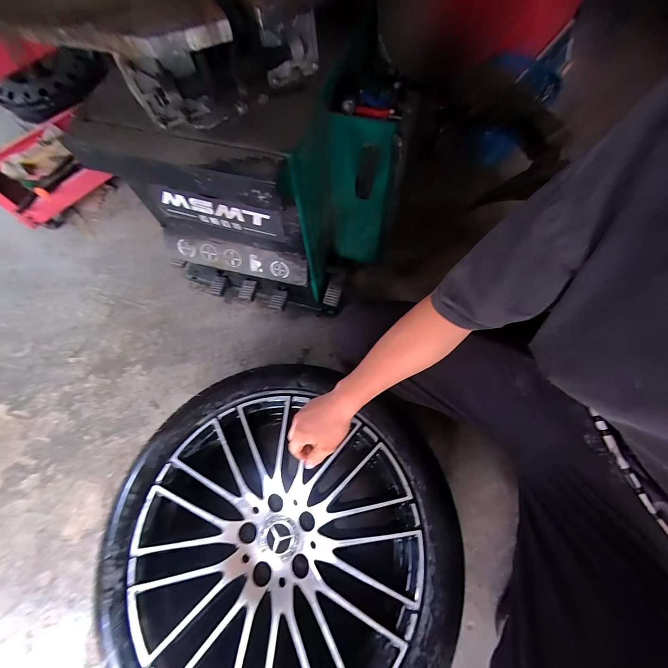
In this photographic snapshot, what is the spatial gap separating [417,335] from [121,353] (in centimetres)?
83.7

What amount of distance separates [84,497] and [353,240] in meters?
0.909

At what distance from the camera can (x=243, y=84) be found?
0.337m

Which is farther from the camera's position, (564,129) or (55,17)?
(564,129)

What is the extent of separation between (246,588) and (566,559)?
1.542ft

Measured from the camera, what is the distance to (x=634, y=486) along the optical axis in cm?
33.7

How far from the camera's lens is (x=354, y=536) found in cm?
49.2

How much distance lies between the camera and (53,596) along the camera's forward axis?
2.115 ft

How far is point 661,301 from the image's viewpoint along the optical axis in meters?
0.226

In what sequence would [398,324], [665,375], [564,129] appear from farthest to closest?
[564,129] → [398,324] → [665,375]

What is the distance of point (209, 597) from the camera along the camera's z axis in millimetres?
468

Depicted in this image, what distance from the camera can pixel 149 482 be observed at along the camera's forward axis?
523mm

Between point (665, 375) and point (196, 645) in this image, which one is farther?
point (196, 645)

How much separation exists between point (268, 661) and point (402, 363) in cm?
50.9

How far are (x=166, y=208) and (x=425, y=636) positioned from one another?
35.04 inches

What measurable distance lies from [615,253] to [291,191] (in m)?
0.424

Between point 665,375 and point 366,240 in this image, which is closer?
point 665,375

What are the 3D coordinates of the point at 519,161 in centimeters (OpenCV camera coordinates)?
(59.7, -55.6, 94.4)

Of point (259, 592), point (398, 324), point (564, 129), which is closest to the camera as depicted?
point (398, 324)

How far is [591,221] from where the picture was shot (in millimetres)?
243

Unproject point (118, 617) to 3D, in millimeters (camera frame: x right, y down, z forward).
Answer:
(-334, 440, 455)

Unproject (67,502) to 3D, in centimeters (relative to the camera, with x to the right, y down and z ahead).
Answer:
(-63.8, 40.2, 70.2)

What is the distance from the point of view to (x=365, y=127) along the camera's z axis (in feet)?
1.642
